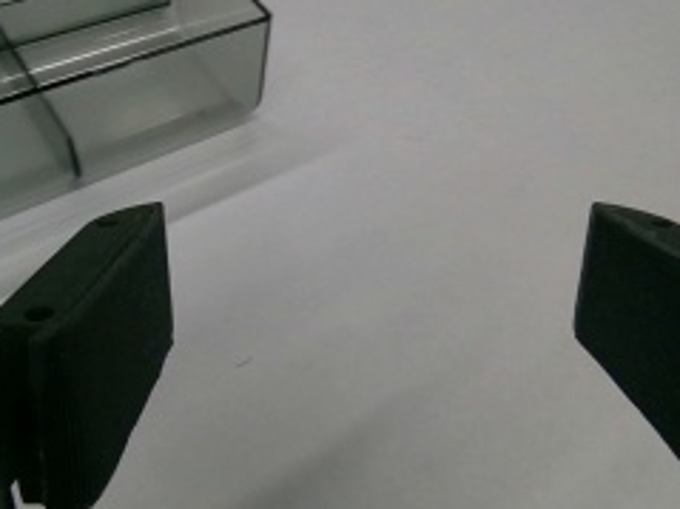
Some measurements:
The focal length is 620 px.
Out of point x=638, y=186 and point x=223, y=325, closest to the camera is point x=223, y=325.
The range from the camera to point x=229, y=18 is 18.9 cm.
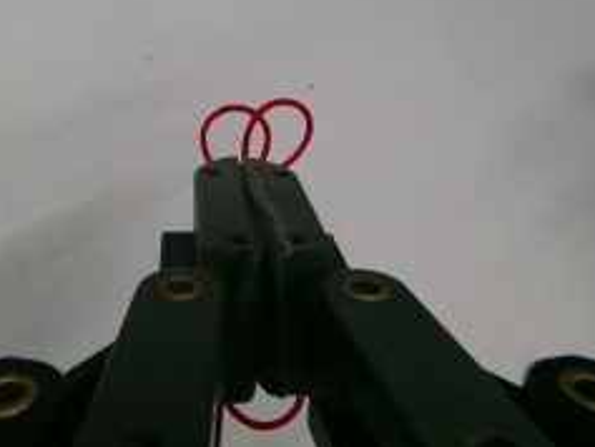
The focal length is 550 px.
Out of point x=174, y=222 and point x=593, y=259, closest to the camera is point x=174, y=222.
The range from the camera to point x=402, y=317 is 7.3 cm.
